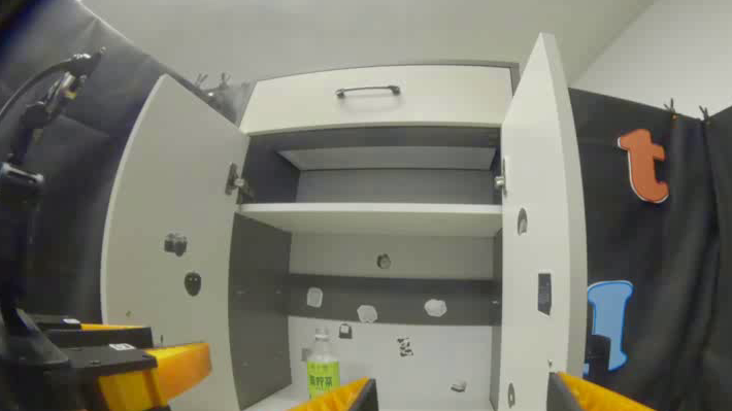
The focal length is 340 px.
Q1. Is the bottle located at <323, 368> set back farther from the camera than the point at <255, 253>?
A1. no

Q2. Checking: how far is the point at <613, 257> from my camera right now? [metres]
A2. That's 0.71 metres.

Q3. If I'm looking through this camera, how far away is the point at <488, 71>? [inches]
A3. The camera is 22 inches from the point at <488, 71>.

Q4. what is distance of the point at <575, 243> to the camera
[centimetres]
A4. It's 20 centimetres away.

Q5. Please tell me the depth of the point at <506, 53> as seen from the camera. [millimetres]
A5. Close to 2068 millimetres.

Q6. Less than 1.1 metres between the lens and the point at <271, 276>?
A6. yes

